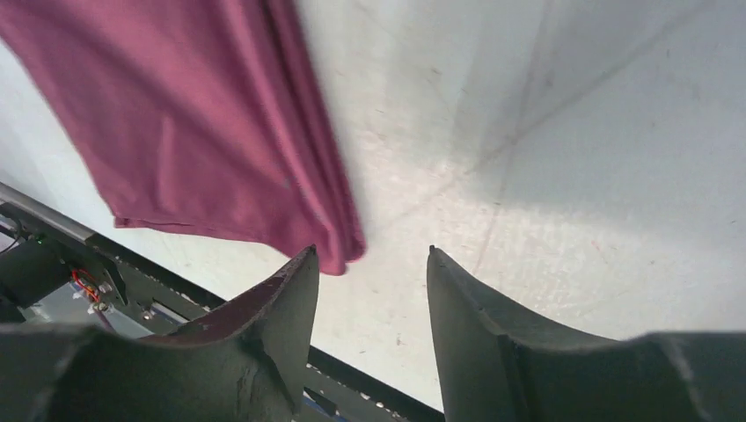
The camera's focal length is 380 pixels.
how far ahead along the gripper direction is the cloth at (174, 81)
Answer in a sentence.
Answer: The approach-axis offset between the TCP and the cloth is 0.104 m.
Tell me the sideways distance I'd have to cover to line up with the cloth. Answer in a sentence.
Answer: Centering the tool tip on the cloth calls for a sideways translation of 0.108 m to the left.
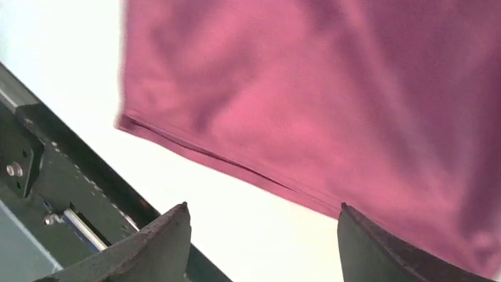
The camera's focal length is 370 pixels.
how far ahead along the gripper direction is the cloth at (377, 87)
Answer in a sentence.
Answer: The approach-axis offset between the TCP and the cloth is 0.060 m.
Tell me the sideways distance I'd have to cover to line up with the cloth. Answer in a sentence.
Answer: Centering the tool tip on the cloth calls for a sideways translation of 0.054 m to the right.
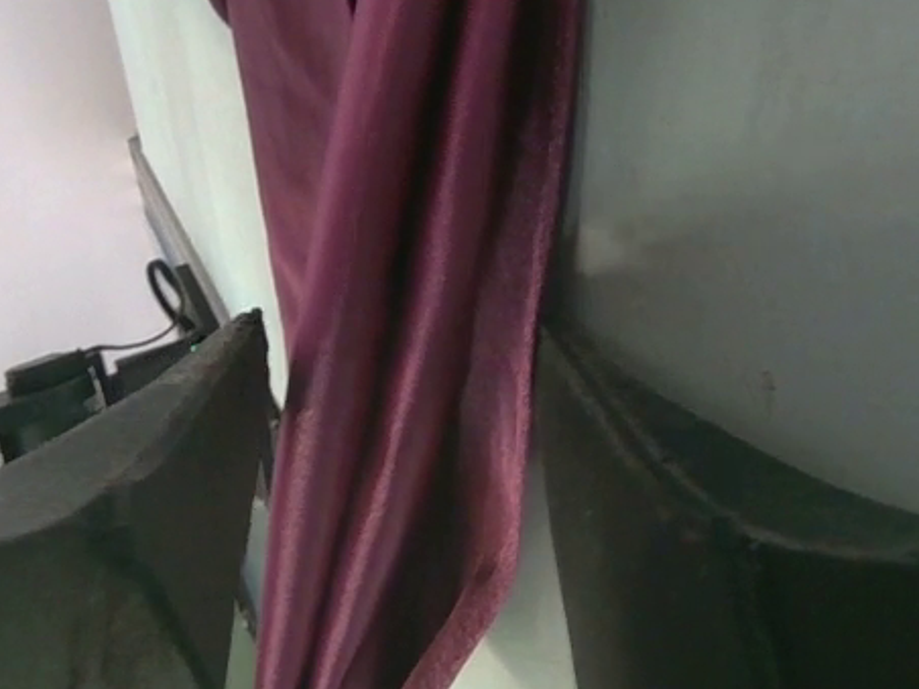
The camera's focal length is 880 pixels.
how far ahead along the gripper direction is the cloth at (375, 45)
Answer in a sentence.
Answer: The approach-axis offset between the TCP and the cloth is 0.020 m.
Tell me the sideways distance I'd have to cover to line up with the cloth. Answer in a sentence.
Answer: Centering the tool tip on the cloth calls for a sideways translation of 0.003 m to the left.
